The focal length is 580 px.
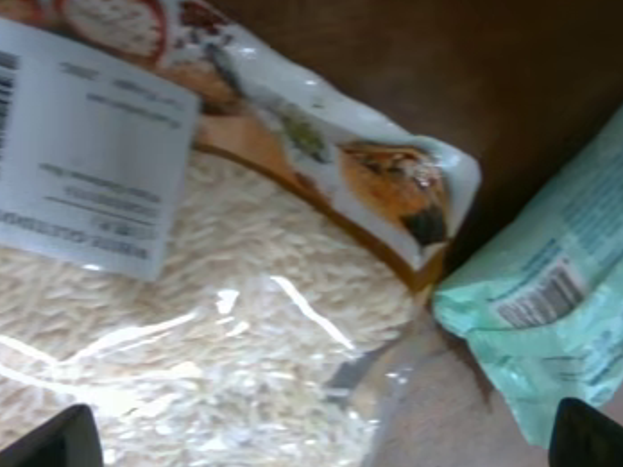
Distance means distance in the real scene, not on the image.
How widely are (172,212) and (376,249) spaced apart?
1.75 inches

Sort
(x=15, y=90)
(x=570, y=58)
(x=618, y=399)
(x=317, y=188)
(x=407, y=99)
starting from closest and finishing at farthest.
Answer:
(x=15, y=90) → (x=317, y=188) → (x=407, y=99) → (x=570, y=58) → (x=618, y=399)

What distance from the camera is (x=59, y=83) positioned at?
0.108 m

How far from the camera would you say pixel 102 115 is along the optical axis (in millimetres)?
112

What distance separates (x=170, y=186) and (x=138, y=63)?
0.082 ft

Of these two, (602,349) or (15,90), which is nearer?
(15,90)

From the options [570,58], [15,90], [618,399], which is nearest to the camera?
[15,90]

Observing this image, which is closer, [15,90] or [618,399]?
[15,90]

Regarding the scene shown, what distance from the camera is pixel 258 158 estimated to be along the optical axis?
124mm

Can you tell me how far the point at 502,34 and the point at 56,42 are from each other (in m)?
0.126

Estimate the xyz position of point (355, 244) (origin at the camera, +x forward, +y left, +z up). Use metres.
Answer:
(0.127, -0.010, -0.002)

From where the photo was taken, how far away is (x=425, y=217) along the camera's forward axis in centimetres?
14.1

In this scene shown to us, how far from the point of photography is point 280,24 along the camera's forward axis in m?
0.144

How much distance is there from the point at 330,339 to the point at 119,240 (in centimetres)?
4.9

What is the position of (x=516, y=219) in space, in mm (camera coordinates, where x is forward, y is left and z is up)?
(175, -63, 4)

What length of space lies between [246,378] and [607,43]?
0.535 feet

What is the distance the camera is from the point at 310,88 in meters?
0.134

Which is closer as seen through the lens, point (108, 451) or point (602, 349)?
point (108, 451)

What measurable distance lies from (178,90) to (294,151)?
27 millimetres

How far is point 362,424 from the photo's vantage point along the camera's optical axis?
141 millimetres

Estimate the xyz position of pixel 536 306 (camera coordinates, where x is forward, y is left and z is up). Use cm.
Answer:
(16.6, -6.5, -2.1)

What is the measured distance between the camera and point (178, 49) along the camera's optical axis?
0.388ft

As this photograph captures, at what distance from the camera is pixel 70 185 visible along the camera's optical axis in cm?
11.2
